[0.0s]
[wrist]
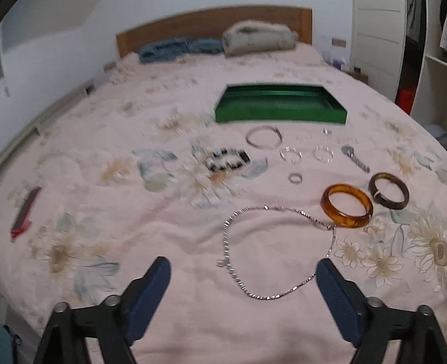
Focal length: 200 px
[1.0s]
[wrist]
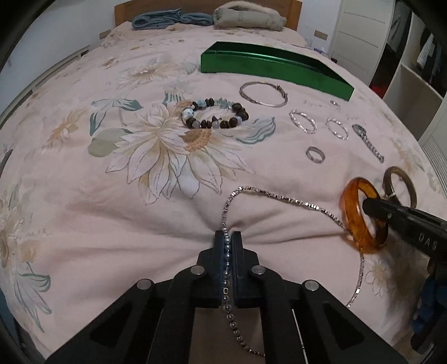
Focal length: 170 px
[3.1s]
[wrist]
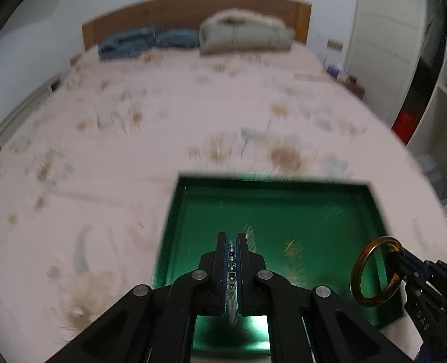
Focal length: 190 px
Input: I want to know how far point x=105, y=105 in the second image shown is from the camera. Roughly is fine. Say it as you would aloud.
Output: seven inches
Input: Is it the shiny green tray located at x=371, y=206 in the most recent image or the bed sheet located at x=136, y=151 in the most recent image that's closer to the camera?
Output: the shiny green tray
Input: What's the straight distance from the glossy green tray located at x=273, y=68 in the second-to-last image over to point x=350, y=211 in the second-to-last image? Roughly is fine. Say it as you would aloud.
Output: ten inches
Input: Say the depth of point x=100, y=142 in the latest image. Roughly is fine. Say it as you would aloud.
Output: fourteen inches
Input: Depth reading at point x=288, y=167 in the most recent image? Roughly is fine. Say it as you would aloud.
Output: twelve inches
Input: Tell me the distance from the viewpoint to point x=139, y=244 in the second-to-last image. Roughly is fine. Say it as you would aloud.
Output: four inches
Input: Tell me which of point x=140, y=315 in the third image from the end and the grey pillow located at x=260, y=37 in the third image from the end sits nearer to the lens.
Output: point x=140, y=315 in the third image from the end
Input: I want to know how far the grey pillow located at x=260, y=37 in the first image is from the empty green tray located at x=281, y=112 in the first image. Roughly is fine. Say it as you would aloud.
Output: forty-five inches
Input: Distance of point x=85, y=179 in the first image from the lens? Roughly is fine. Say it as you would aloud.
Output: fourteen inches
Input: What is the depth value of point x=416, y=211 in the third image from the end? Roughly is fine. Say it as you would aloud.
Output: eight inches
